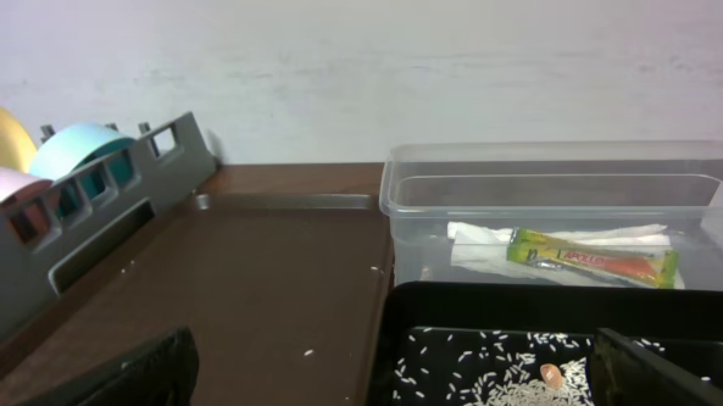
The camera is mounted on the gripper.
The camera is separated from the dark brown serving tray near <259, 268> by 0.397 metres.
The approach-axis offset between the TCP and the black tray near <702, 323> is 0.159 metres.
